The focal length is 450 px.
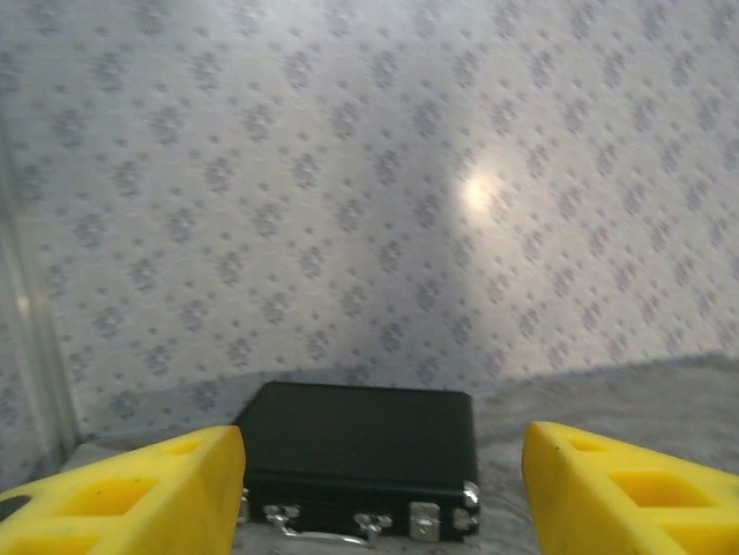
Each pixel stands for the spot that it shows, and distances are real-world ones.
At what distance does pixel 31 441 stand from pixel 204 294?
0.966ft

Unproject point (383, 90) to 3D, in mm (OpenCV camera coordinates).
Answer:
(12, -258, 623)

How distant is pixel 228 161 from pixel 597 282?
0.612 meters

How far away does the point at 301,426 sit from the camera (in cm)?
54.2

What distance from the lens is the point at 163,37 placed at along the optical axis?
562mm

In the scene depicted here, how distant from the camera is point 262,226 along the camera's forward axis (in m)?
0.639

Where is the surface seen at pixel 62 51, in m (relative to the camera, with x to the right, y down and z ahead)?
(-0.381, -0.276, 0.547)

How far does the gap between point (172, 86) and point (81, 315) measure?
0.337 metres

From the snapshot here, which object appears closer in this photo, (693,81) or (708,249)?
(693,81)

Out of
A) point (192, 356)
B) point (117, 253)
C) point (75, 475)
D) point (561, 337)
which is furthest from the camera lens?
point (561, 337)

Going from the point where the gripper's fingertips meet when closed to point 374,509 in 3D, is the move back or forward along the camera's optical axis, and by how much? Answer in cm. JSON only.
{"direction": "forward", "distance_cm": 35.0}

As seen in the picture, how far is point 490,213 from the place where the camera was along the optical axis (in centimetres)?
69.3

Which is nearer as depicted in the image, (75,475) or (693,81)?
(75,475)

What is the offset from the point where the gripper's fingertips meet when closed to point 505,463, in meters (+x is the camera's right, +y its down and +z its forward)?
(0.161, 0.196, 0.471)

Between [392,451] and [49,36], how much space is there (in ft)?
2.077

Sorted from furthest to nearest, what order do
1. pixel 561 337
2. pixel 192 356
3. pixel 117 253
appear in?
1. pixel 561 337
2. pixel 192 356
3. pixel 117 253

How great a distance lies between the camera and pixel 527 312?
0.746 m

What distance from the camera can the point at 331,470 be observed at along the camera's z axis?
1.523ft

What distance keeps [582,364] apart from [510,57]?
517 mm

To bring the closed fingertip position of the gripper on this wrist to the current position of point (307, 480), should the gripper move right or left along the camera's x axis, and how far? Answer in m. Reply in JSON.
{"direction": "left", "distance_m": 0.069}

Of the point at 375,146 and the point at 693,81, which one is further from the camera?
the point at 693,81

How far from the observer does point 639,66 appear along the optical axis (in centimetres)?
67.8

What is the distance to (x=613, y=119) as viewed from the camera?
69.2cm

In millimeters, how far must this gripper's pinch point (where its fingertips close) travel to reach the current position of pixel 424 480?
388

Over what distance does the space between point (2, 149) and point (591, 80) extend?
0.801 meters

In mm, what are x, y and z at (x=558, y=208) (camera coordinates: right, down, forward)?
(288, -109, 711)

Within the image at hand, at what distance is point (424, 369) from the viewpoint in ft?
2.420
